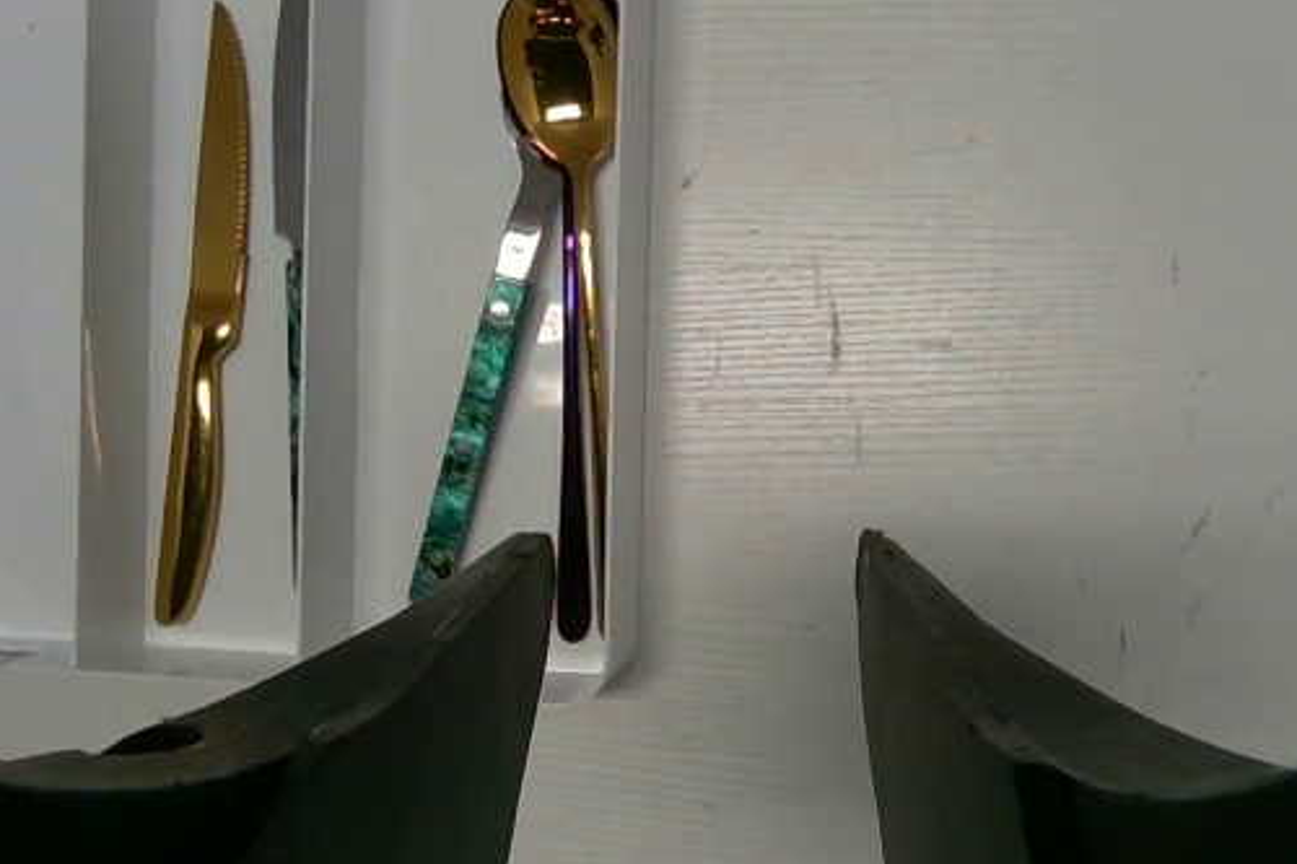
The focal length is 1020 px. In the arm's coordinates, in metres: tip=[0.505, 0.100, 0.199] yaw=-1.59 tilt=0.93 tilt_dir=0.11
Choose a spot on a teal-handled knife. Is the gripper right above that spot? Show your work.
Teal-handled knife: pixel (291, 278)
Spot straight below the gripper: (818, 519)
Offset right in the picture ~ -0.178 m
Offset up in the picture ~ 0.079 m
Picture right, in the arm's axes = (cos(yaw), sin(yaw)) = (cos(-1.59), sin(-1.59)) = (-0.019, -1.000)
Picture up, in the arm's axes = (-sin(yaw), cos(yaw)) = (1.000, -0.019)
Move = offset right * picture right + offset up * picture up = -0.178 * (-0.019, -1.000) + 0.079 * (1.000, -0.019) = (0.082, 0.176) m
New position = tip + move = (0.505, 0.100) + (0.082, 0.176) = (0.587, 0.276) m
Length of the move = sqrt(0.082**2 + 0.176**2) = 0.194 m
Lined up (within 0.02 m)? 0.194 >= 0.02, so no
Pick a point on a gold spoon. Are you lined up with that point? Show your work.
Gold spoon: pixel (566, 125)
Spot straight below the gripper: (818, 519)
Offset right in the picture ~ -0.077 m
Offset up in the picture ~ 0.123 m
Picture right, in the arm's axes = (cos(yaw), sin(yaw)) = (cos(-1.59), sin(-1.59)) = (-0.019, -1.000)
Picture up, in the arm's axes = (-sin(yaw), cos(yaw)) = (1.000, -0.019)
Move = offset right * picture right + offset up * picture up = -0.077 * (-0.019, -1.000) + 0.123 * (1.000, -0.019) = (0.124, 0.075) m
New position = tip + move = (0.505, 0.100) + (0.124, 0.075) = (0.629, 0.175) m
Length of the move = sqrt(0.124**2 + 0.075**2) = 0.145 m
Lined up (within 0.02 m)? 0.145 >= 0.02, so no
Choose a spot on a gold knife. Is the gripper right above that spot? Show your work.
Gold knife: pixel (206, 330)
Spot straight below the gripper: (818, 519)
Offset right in the picture ~ -0.211 m
Offset up in the picture ~ 0.062 m
Picture right, in the arm's axes = (cos(yaw), sin(yaw)) = (cos(-1.59), sin(-1.59)) = (-0.019, -1.000)
Picture up, in the arm's axes = (-sin(yaw), cos(yaw)) = (1.000, -0.019)
Move = offset right * picture right + offset up * picture up = -0.211 * (-0.019, -1.000) + 0.062 * (1.000, -0.019) = (0.066, 0.210) m
New position = tip + move = (0.505, 0.100) + (0.066, 0.210) = (0.571, 0.310) m
Length of the move = sqrt(0.066**2 + 0.210**2) = 0.220 m
Lined up (within 0.02 m)? 0.220 >= 0.02, so no
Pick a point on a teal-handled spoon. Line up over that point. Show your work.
Teal-handled spoon: pixel (481, 421)
Spot straight below the gripper: (818, 519)
Offset right in the picture ~ -0.109 m
Offset up in the picture ~ 0.031 m
Picture right, in the arm's axes = (cos(yaw), sin(yaw)) = (cos(-1.59), sin(-1.59)) = (-0.019, -1.000)
Picture up, in the arm's axes = (-sin(yaw), cos(yaw)) = (1.000, -0.019)
Move = offset right * picture right + offset up * picture up = -0.109 * (-0.019, -1.000) + 0.031 * (1.000, -0.019) = (0.033, 0.108) m
New position = tip + move = (0.505, 0.100) + (0.033, 0.108) = (0.538, 0.208) m
Length of the move = sqrt(0.033**2 + 0.108**2) = 0.113 m
Lined up before the move (within 0.02 m)? 0.113 >= 0.02, so no
